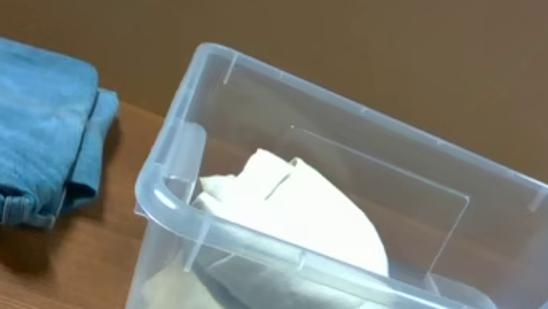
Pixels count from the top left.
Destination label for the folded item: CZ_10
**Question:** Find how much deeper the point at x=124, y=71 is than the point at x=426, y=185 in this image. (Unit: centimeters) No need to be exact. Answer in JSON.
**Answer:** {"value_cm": 10}

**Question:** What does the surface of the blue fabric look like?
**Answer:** It has a faded, uneven denim look with lighter and darker patches.

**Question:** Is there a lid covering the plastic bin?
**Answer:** No, the bin is open at the top.

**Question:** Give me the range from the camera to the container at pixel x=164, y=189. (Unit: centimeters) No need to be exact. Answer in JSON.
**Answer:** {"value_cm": 21}

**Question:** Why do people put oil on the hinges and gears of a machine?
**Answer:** Oil reduces friction, so the parts move smoothly and wear out more slowly.

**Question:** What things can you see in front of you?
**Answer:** I can see a clear plastic bin with white cloth in it, and some folded blue denim on a wooden surface.

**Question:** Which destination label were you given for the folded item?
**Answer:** CZ_10

